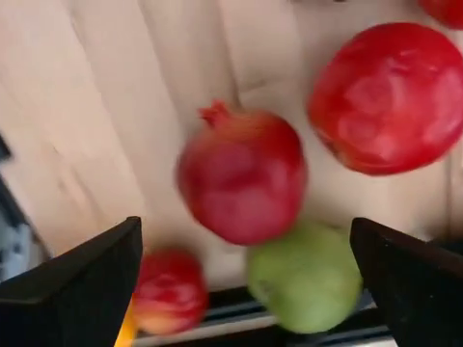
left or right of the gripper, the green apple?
right
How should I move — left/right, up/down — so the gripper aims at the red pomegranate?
left: 0.1 cm, then up: 0.3 cm
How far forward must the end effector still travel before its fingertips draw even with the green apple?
approximately 5.7 cm
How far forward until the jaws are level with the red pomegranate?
approximately 4.4 cm
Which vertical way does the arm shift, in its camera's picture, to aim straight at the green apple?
down
